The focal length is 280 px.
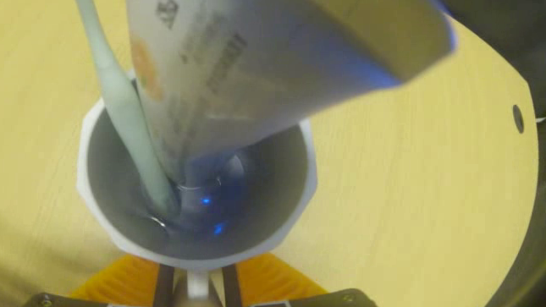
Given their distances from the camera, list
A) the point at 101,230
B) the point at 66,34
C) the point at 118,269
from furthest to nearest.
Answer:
1. the point at 66,34
2. the point at 101,230
3. the point at 118,269

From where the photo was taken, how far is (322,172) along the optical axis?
190mm

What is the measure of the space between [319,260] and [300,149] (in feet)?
0.398

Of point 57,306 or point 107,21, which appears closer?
point 57,306

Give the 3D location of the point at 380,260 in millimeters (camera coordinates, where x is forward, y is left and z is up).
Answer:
(188, -88, -90)

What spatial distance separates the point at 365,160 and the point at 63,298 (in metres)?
0.202

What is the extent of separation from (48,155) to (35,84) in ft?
0.224

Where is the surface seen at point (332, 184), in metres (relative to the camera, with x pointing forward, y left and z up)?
(0.190, -0.042, -0.024)

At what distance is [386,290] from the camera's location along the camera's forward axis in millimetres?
184

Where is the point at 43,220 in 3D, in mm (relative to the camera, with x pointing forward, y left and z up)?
(130, 143, -54)

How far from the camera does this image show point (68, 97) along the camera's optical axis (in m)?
0.153

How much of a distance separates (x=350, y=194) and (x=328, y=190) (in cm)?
1.8

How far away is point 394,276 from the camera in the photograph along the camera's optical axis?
0.189 metres

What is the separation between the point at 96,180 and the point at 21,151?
0.439ft

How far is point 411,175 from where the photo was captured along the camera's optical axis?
0.703 feet

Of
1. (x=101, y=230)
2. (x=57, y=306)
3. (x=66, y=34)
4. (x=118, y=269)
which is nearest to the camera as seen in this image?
(x=57, y=306)

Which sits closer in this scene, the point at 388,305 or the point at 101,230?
the point at 101,230

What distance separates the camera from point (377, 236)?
19.2 centimetres

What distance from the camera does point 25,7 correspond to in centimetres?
15.5

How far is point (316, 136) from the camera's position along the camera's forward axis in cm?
19.6

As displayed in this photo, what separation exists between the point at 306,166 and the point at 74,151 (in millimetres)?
150

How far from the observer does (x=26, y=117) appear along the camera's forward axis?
14.0 centimetres
